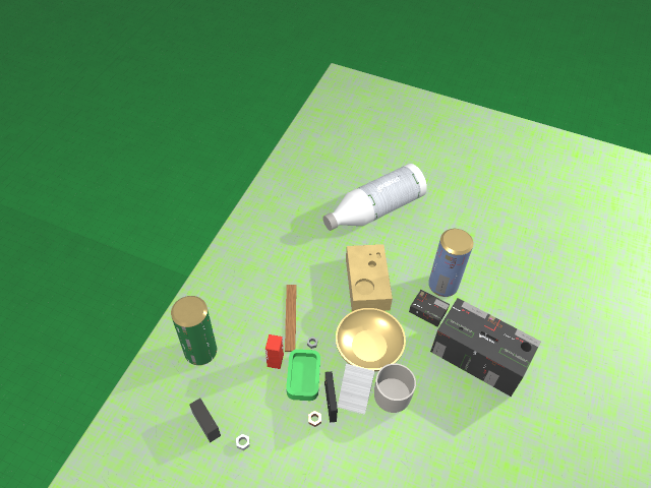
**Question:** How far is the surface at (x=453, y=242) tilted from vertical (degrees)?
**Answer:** 90 deg

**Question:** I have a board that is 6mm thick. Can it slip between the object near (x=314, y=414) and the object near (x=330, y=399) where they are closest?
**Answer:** yes

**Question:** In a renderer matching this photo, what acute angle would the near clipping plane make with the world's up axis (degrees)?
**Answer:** 54 deg

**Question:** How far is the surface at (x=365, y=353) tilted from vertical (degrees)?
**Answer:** 90 deg

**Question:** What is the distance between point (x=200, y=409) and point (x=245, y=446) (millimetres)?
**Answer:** 86mm

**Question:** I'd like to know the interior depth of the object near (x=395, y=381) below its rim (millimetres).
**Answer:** 47mm

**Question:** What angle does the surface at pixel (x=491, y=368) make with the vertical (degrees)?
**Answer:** 0 deg

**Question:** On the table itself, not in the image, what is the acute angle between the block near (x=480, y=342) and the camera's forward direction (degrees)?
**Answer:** 59 deg

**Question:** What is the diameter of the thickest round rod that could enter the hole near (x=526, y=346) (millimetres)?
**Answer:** 17mm

